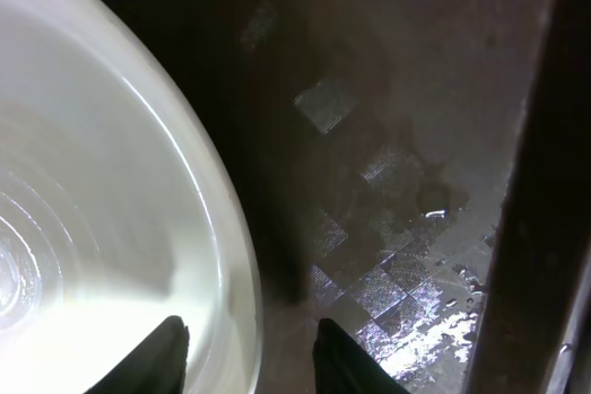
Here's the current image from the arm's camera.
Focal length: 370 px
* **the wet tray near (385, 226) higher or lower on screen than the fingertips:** higher
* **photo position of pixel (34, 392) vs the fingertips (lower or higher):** lower
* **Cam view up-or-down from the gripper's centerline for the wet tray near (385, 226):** up
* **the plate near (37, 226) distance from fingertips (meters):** 0.070
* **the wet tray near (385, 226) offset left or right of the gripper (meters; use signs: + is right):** +0.038
